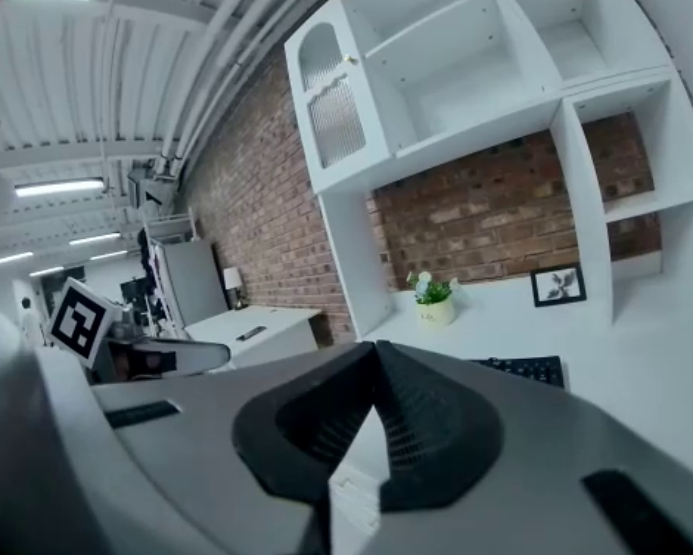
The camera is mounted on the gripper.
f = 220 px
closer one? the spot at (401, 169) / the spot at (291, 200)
The spot at (401, 169)
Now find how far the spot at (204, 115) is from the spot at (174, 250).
1.31 meters
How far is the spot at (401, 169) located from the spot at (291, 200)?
0.85 meters
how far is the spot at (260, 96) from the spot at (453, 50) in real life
1.40 meters
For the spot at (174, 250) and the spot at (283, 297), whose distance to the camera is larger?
The spot at (174, 250)
